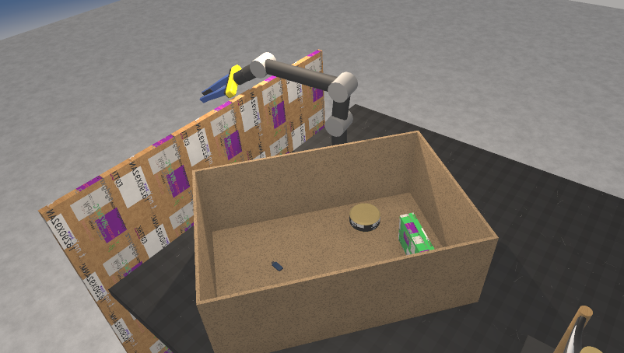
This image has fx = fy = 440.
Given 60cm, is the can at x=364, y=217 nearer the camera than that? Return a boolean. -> false
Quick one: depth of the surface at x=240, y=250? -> 118.2cm
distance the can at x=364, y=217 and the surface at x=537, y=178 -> 57.2cm
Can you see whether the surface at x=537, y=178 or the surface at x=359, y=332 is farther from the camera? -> the surface at x=537, y=178
